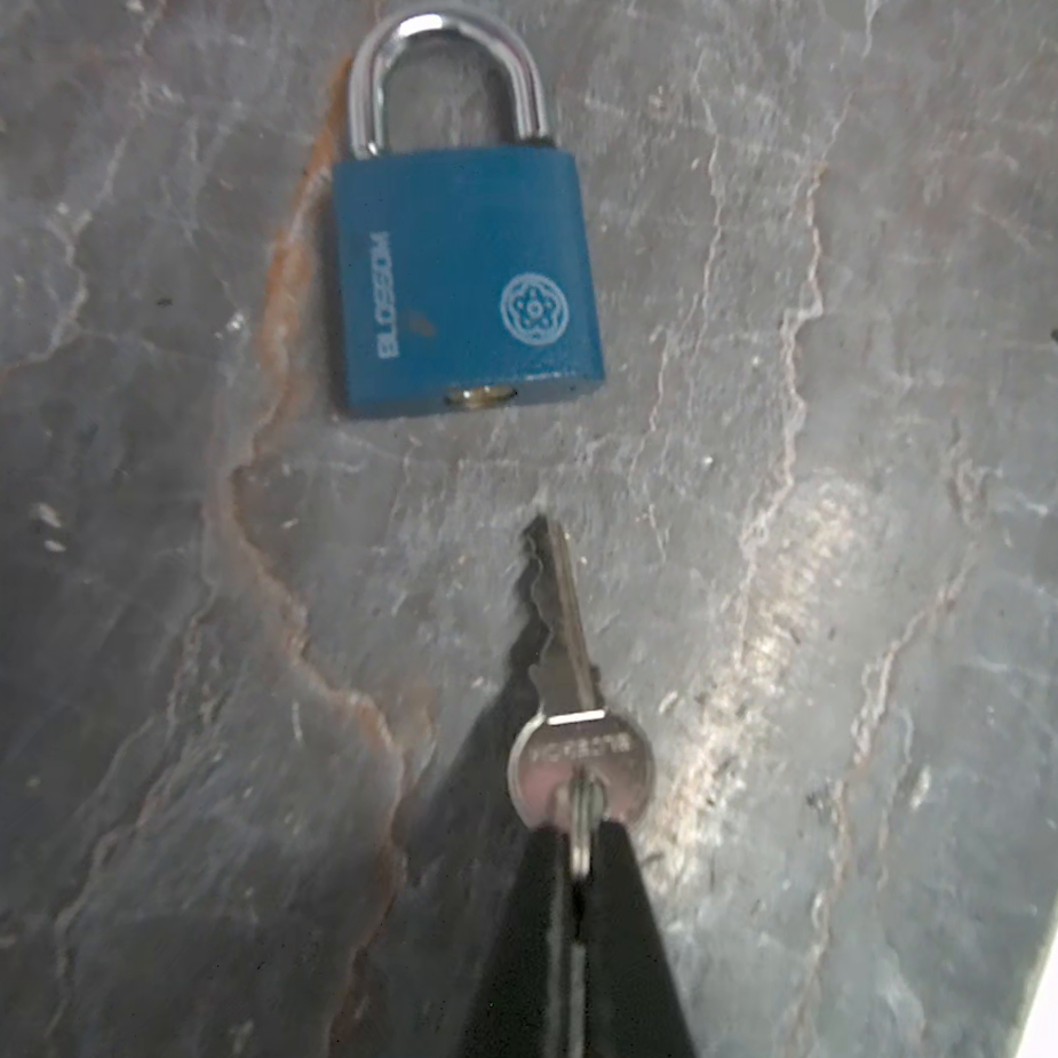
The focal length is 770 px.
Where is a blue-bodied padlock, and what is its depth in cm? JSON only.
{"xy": [460, 227], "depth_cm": 11.2}
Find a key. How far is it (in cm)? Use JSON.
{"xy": [574, 737], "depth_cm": 10.7}
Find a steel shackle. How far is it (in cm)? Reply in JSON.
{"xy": [437, 17], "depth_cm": 12.6}
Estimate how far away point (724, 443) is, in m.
0.127
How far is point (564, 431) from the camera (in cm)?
12.3
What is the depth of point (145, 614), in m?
0.108
